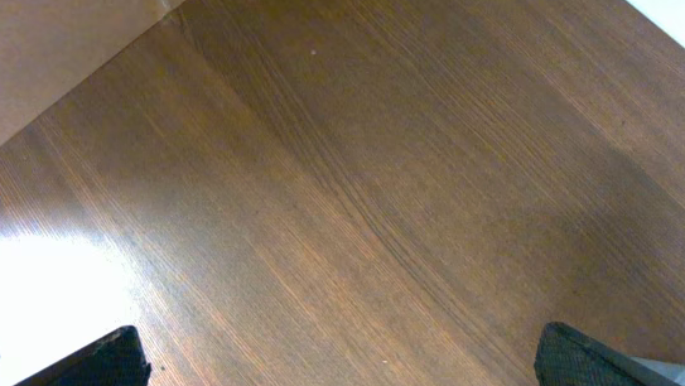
Is the camera more than 23 centimetres away from the spot at (x=323, y=289)? Answer yes or no.
yes
Estimate depth: the spot at (x=95, y=131).
approximately 48.9 centimetres
Judge whether the spot at (x=597, y=310) lies more than 70 centimetres away from the camera. Answer yes or no.
no
I want to know how far the spot at (x=647, y=231) is from the camera.
approximately 43.4 centimetres
I want to know how far the spot at (x=522, y=165) is from the camera.
approximately 45.6 centimetres
Camera distance of the spot at (x=379, y=32)?
approximately 50.0 centimetres
